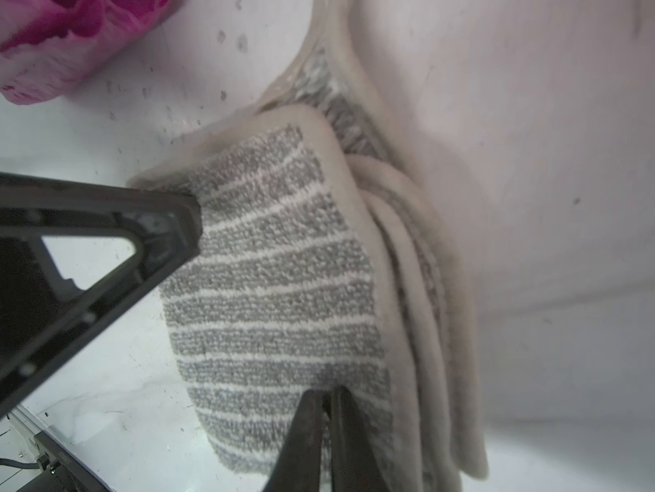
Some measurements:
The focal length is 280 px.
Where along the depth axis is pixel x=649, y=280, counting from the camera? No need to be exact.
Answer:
About 0.06 m.
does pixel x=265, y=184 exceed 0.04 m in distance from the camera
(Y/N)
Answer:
Y.
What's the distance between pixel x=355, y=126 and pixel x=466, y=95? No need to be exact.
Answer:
About 0.03 m.
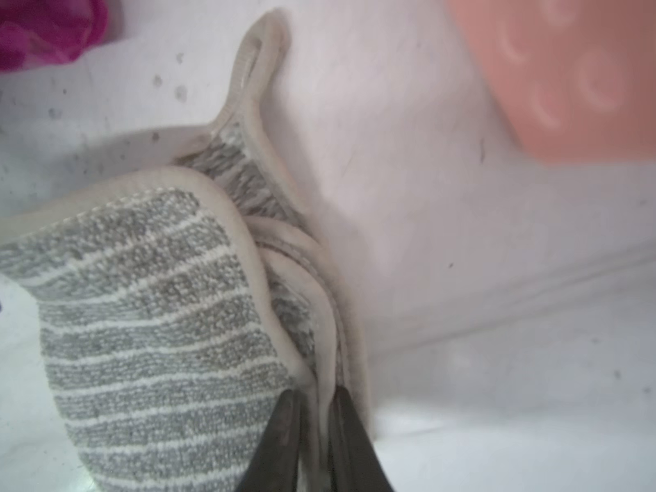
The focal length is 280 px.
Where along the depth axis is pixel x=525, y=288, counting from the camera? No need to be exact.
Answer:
About 0.09 m.
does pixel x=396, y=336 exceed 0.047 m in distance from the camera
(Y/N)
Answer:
Y.
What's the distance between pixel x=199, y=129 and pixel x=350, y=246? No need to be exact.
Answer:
About 0.07 m.
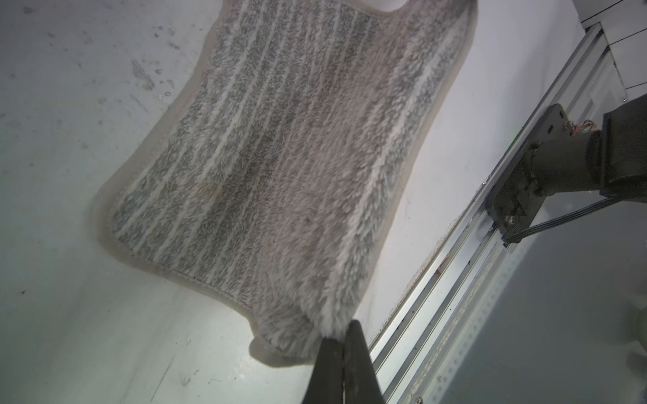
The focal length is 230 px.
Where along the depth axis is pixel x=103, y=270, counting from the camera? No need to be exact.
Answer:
About 0.14 m.
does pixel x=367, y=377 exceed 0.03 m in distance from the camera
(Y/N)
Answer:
Y.
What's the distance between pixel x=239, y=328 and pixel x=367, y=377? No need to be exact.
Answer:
About 0.14 m.
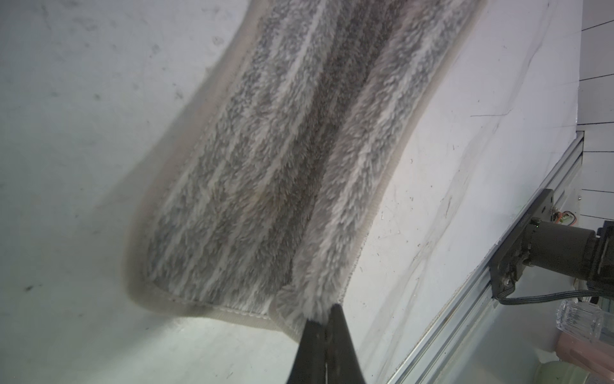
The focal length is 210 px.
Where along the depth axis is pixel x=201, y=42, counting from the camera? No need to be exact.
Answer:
About 0.09 m.
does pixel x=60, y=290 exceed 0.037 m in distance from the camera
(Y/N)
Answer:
Y.
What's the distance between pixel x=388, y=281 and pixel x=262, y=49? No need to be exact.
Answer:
About 0.18 m.
